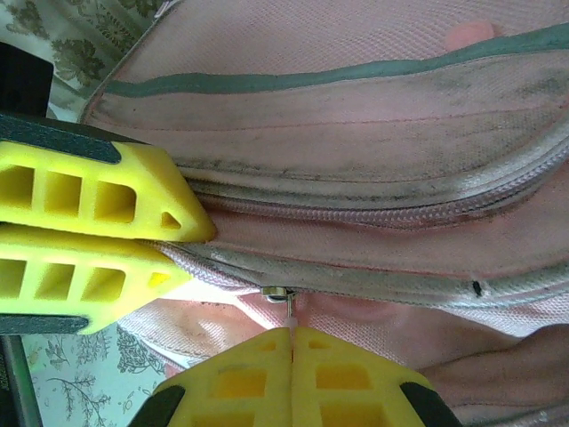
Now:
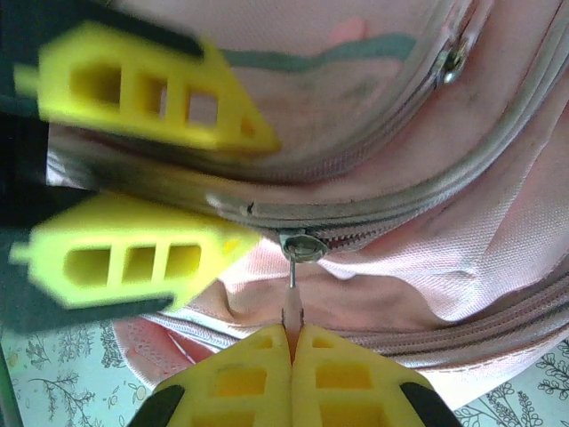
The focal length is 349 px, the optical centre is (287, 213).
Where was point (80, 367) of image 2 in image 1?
[97, 370]
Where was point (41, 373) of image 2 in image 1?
[59, 373]
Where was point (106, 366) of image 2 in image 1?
[121, 370]
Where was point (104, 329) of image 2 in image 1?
[120, 334]
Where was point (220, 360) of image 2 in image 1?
on the gripper
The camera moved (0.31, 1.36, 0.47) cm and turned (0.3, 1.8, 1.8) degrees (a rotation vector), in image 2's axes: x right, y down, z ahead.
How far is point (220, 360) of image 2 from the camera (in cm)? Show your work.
Same point in image 1: it moves with the camera, so can't triangulate
Depth ≈ 7.3 cm
